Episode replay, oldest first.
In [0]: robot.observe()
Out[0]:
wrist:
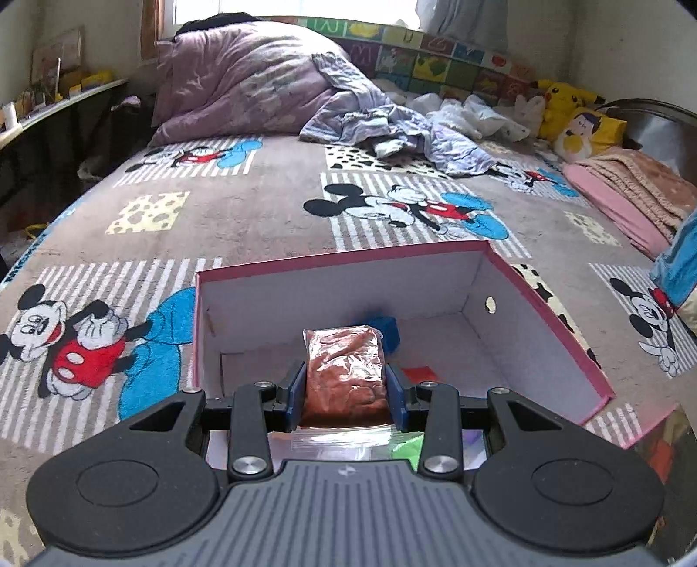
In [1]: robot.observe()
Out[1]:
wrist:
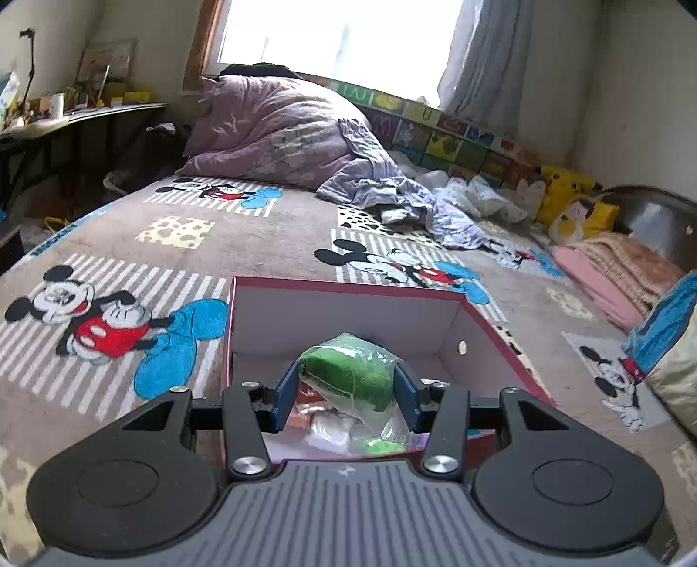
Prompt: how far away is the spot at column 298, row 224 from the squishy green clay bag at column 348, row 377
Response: 64.9 cm

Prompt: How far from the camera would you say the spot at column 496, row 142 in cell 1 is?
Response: 149.6 cm

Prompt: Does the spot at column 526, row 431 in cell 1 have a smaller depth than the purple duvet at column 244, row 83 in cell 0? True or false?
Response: true

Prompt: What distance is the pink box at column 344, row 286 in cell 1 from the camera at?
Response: 34.8 cm

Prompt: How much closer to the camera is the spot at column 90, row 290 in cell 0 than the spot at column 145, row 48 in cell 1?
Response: 76.5 cm

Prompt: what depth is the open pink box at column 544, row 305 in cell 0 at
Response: 24.4 cm

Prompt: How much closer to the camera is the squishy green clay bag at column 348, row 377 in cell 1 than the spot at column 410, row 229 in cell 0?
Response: 37.2 cm

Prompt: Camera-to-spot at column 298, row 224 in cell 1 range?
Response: 75.0 cm

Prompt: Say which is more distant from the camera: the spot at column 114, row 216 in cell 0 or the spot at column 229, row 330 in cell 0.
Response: the spot at column 114, row 216 in cell 0

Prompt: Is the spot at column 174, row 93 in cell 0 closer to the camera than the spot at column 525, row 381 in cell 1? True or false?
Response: false

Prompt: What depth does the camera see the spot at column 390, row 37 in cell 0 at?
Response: 112.3 cm

